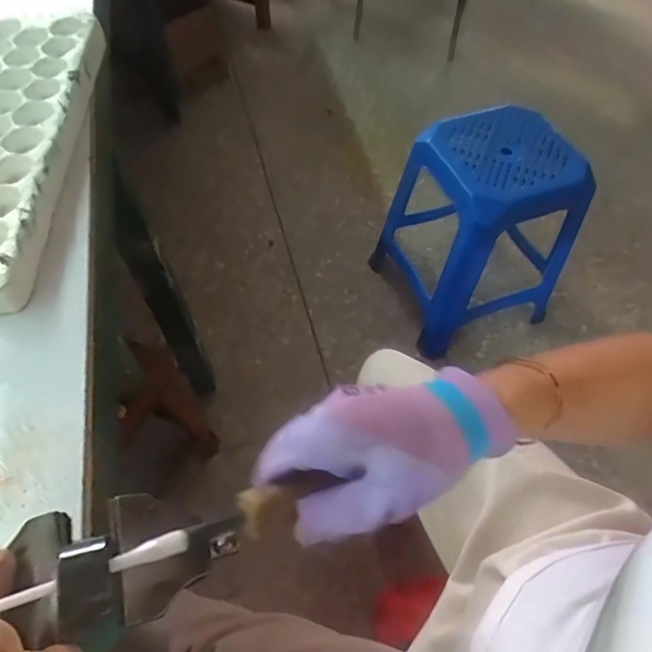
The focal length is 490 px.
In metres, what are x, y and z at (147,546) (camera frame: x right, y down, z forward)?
(-0.075, 0.092, 0.204)

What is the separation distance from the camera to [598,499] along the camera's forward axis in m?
0.464

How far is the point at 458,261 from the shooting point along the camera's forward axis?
1006 millimetres

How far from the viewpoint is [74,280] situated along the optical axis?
380mm

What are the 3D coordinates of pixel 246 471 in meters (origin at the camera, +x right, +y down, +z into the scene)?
(-0.174, 0.318, 1.064)

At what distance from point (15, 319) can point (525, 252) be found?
115.1 cm

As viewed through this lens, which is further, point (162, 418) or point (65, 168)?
point (162, 418)

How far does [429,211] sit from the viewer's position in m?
1.227

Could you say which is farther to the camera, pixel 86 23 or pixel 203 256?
pixel 203 256

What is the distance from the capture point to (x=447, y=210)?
1206 mm

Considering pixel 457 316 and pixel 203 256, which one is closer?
pixel 457 316

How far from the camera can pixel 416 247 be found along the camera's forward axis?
136.0 cm

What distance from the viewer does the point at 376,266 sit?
136.1cm

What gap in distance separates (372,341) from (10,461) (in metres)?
0.920

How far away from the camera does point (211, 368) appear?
3.624 feet

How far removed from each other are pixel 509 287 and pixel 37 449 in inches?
47.86

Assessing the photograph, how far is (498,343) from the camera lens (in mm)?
1189

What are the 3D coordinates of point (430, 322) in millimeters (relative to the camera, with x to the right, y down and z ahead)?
(243, -9, 1130)

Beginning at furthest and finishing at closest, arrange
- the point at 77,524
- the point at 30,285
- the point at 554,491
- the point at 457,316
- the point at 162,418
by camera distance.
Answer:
the point at 457,316 → the point at 162,418 → the point at 554,491 → the point at 30,285 → the point at 77,524

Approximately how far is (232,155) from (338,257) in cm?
54.6

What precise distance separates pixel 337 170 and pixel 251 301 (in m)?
0.512

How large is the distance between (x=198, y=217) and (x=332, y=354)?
54.3 centimetres

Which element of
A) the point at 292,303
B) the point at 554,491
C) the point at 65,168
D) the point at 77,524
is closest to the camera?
the point at 77,524
